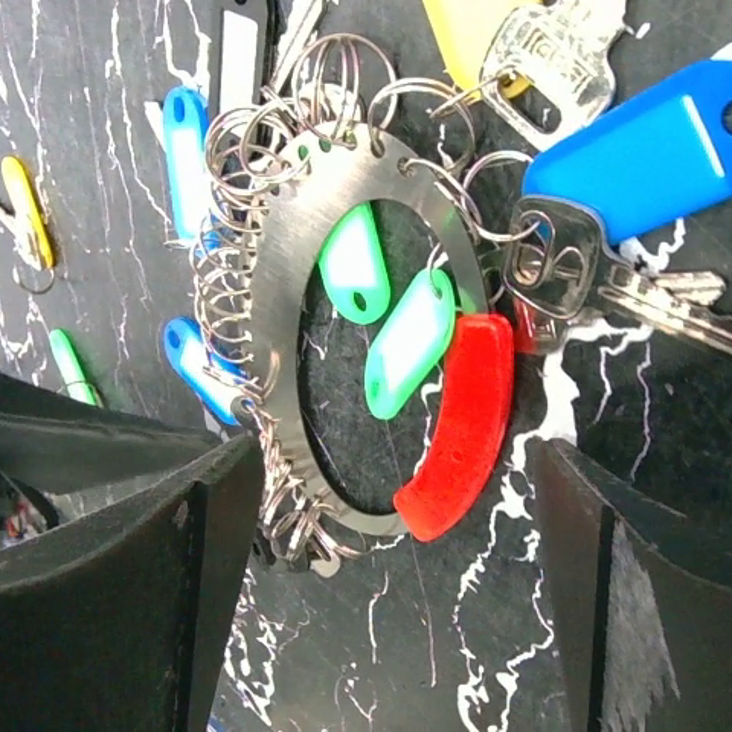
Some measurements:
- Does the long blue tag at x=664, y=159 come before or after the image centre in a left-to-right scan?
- After
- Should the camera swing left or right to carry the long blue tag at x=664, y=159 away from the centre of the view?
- Left
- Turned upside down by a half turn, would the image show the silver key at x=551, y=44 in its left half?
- Yes
